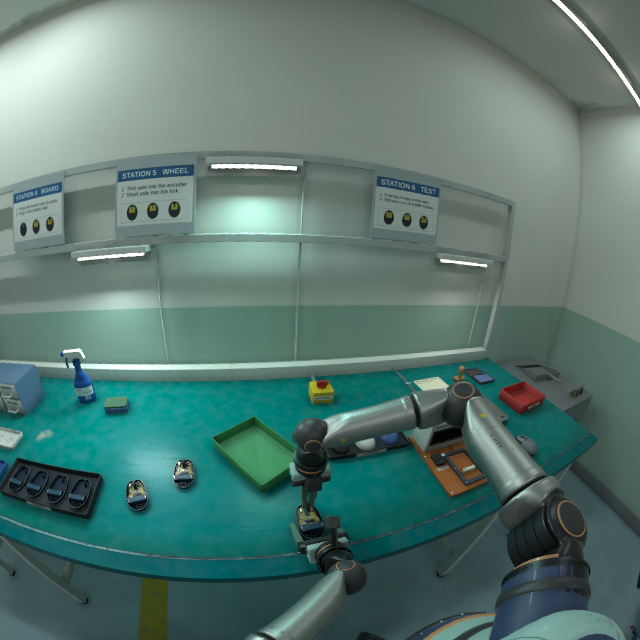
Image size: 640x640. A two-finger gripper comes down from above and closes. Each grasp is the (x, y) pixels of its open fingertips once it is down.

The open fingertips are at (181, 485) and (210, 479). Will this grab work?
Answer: No

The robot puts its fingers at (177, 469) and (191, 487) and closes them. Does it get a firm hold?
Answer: No

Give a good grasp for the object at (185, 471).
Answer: [[168, 478], [199, 473]]

